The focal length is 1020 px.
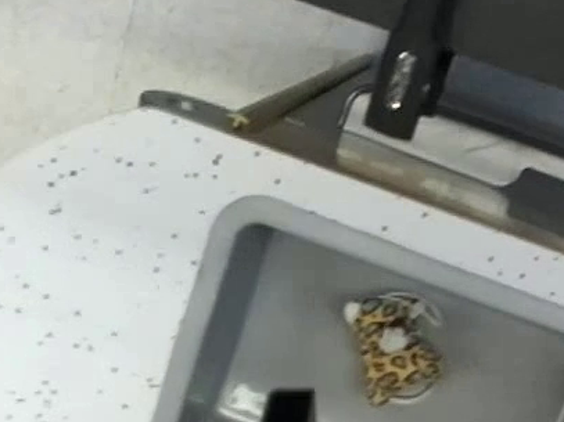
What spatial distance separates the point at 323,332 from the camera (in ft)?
2.069

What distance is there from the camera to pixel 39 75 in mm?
1244

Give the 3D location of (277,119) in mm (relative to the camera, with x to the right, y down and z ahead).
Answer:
(-1, -54, 618)

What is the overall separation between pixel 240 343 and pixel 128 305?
0.255 feet

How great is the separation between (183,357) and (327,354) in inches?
4.00

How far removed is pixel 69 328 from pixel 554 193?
0.304 metres

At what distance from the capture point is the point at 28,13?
1231 mm

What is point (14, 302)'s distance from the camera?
0.614m

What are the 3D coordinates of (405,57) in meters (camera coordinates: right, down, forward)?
(0.051, -0.063, 0.420)

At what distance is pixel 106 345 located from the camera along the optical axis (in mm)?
606

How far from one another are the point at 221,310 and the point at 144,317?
0.149ft

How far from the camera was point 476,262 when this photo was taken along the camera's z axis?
537mm

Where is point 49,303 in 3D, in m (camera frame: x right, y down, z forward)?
(-0.132, 0.055, 0.608)

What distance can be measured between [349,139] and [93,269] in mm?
172

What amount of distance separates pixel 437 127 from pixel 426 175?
5.8 cm

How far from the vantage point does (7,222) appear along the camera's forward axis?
0.602 meters

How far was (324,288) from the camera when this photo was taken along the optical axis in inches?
24.56

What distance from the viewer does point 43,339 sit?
0.616 meters
